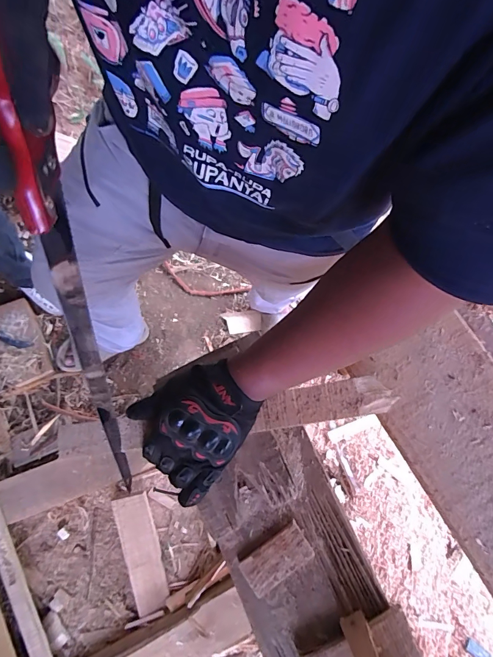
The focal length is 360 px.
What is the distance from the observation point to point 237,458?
436mm

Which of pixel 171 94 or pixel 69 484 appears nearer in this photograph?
pixel 171 94

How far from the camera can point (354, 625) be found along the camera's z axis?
0.395 meters

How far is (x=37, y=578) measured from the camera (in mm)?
1011

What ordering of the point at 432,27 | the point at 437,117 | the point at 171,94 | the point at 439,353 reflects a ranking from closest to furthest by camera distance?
the point at 432,27 < the point at 437,117 < the point at 171,94 < the point at 439,353

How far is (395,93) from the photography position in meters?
0.178

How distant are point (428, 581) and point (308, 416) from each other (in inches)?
39.55

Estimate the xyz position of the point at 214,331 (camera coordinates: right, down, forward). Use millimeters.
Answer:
(-116, 12, 1313)

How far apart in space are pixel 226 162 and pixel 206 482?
0.336 m

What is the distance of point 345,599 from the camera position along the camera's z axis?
0.419 m

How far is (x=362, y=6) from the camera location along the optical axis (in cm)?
14.9

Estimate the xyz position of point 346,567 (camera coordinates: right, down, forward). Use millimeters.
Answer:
(118, 282, 427)

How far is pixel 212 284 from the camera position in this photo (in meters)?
1.370

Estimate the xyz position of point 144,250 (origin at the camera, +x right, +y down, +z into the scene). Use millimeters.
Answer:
(-172, -133, 613)

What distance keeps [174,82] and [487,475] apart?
525 mm

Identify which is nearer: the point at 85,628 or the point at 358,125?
the point at 358,125

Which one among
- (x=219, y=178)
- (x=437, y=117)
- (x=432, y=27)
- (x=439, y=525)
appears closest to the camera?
(x=432, y=27)

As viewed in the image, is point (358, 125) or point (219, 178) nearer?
point (358, 125)

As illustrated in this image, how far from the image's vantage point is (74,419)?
3.670ft

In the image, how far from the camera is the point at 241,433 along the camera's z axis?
1.356ft

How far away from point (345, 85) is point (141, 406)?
38.3 centimetres

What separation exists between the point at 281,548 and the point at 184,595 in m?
0.751

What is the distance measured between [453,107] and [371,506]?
108.0 centimetres
